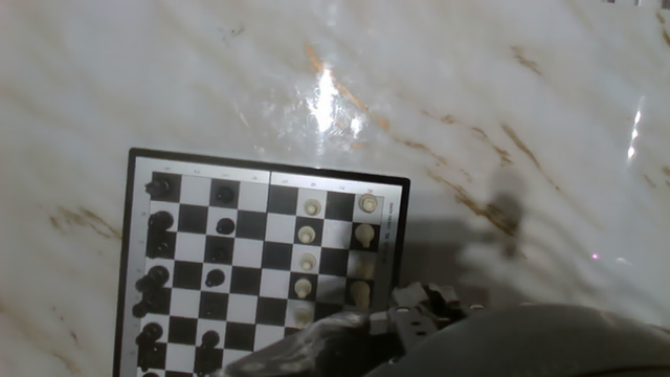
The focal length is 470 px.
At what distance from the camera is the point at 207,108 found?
380mm

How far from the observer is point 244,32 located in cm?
37.6

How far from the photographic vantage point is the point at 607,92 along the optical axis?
0.382 metres

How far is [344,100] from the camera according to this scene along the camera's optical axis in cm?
38.1

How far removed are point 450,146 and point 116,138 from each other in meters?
0.268

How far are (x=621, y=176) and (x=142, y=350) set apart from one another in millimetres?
409

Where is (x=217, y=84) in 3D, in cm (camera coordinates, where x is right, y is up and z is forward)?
(-9.9, 8.6, 37.9)

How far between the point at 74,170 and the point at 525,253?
371 millimetres

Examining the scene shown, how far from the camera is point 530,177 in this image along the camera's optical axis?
387mm

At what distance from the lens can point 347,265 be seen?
1.231 feet

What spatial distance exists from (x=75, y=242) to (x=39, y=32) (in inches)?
6.62

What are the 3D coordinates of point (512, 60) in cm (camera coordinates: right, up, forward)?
(13.6, 10.5, 38.0)

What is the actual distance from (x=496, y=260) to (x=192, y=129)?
270mm

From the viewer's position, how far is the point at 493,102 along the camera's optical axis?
0.382 m

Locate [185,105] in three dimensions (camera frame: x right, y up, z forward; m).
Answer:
(-0.125, 0.069, 0.380)

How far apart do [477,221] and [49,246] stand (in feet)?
1.143

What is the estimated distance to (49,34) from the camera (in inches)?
14.73

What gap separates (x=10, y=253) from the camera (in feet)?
1.264
